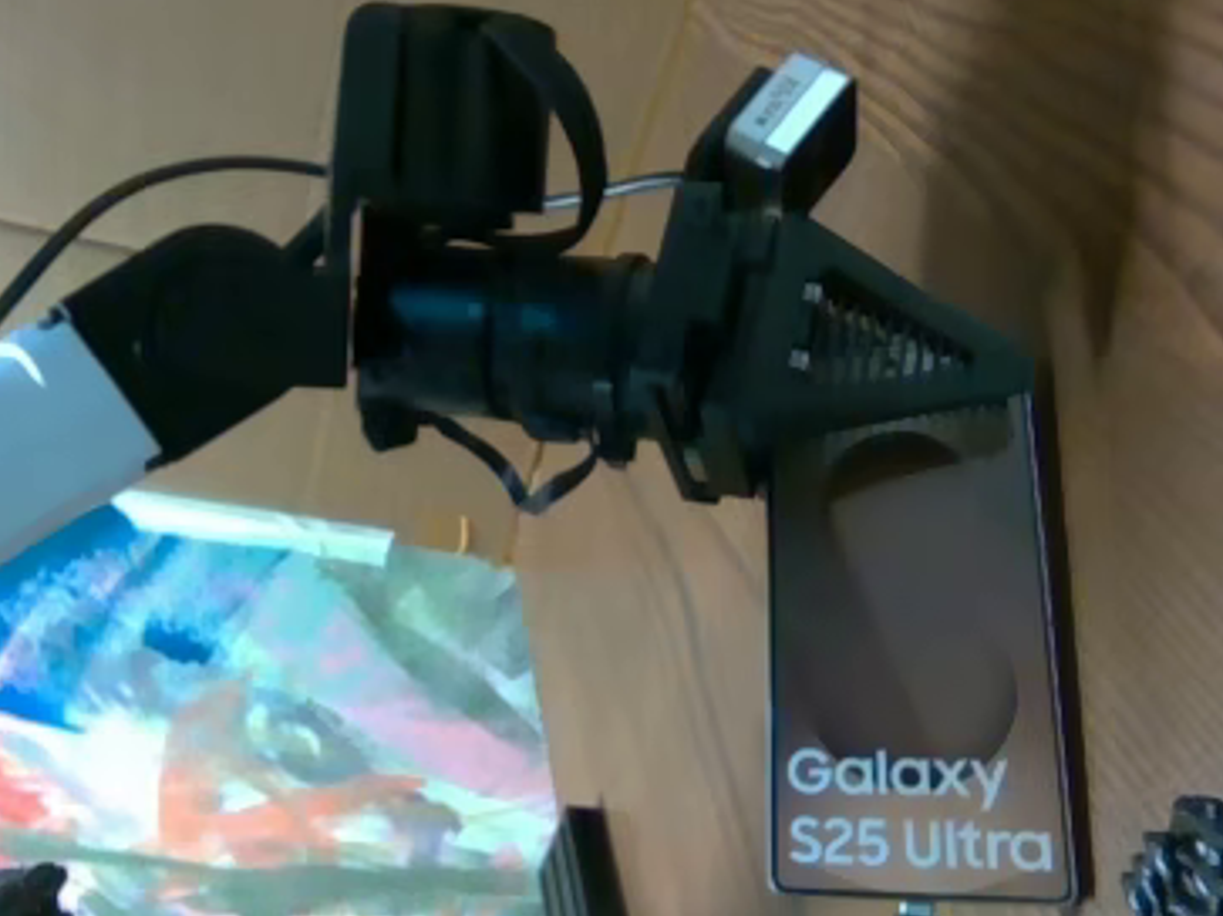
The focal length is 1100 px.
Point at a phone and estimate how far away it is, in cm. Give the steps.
Location: (924, 729)
Edge pixels: (774, 656), (1067, 649)
Span in pixels = √((1067 − 774)² + (656 − 649)²) = 293 px
Physical span ≈ 7.8 cm
Depth = focal length × physical span ÷ span in pixels = 1100 × 7.8 ÷ 293 = 29.3 cm
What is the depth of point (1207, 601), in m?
0.26
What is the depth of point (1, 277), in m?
0.81
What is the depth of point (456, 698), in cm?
107.2
